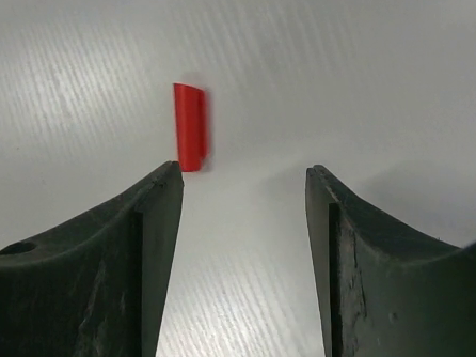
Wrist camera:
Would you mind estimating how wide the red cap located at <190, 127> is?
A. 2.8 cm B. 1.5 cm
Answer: B.
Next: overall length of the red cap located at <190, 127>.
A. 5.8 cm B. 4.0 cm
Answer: B.
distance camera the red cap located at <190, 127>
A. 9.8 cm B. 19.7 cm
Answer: B.
